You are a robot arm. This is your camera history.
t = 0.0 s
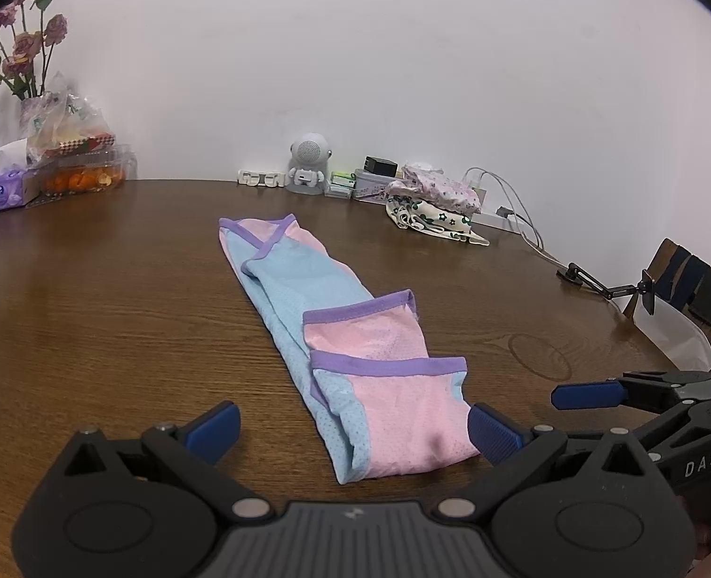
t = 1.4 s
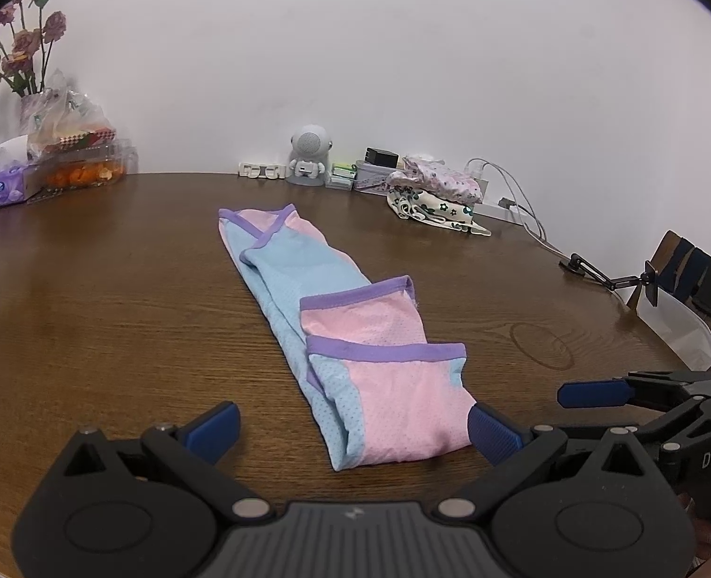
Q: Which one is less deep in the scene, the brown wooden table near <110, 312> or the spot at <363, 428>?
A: the spot at <363, 428>
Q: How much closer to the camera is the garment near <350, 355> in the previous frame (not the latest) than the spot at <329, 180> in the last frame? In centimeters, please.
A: 50.3 cm
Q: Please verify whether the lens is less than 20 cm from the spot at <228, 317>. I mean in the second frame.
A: no
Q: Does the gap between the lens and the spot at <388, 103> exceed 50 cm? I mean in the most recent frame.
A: yes
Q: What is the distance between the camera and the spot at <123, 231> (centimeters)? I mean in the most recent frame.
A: about 39.1 cm
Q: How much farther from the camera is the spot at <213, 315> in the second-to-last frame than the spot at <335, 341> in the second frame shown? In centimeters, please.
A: 7.4 cm
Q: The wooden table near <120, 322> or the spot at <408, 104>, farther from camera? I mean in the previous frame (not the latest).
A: the spot at <408, 104>
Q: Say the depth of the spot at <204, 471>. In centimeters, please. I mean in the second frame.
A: about 6.8 cm
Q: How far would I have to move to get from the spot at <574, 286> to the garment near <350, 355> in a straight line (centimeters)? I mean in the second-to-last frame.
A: about 55.0 cm
